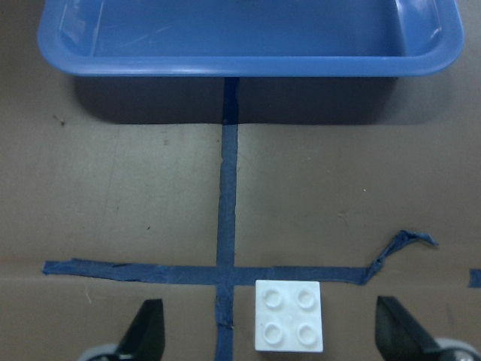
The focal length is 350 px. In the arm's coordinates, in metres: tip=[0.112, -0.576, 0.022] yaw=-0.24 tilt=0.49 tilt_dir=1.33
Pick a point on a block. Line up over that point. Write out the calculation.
Block: at (288, 304)
Going straight down, the gripper lands at: (267, 309)
Gap right in the image ≈ 0.011 m
Gap up in the image ≈ 0.003 m
Image right, in the arm's axes = (cos(yaw), sin(yaw)) = (cos(-0.24), sin(-0.24)) = (0.971, -0.238)
Image up, in the arm's axes = (-sin(yaw), cos(yaw)) = (0.238, 0.971)
Move = gap right · image right + gap up · image up = 0.011 · (0.971, -0.238) + 0.003 · (0.238, 0.971) = (0.011, 0.000) m
New position = tip + move = (0.112, -0.576) + (0.011, 0.000) = (0.123, -0.576) m
Distance to move = √(0.011² + 0.000²) = 0.011 m
Already lined up (within 0.02 m)? 0.011 < 0.02, so yes
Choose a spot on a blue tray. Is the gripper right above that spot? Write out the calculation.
Blue tray: at (177, 37)
Going straight down, the gripper lands at: (267, 309)
Gap right in the image ≈ -0.056 m
Gap up in the image ≈ 0.187 m
Image right, in the arm's axes = (cos(yaw), sin(yaw)) = (cos(-0.24), sin(-0.24)) = (0.971, -0.238)
Image up, in the arm's axes = (-sin(yaw), cos(yaw)) = (0.238, 0.971)
Move = gap right · image right + gap up · image up = -0.056 · (0.971, -0.238) + 0.187 · (0.238, 0.971) = (-0.010, 0.195) m
New position = tip + move = (0.112, -0.576) + (-0.010, 0.195) = (0.102, -0.381) m
Distance to move = √((-0.010)² + 0.195²) = 0.195 m
Lined up (within 0.02 m)? 0.195 ≥ 0.02, so no
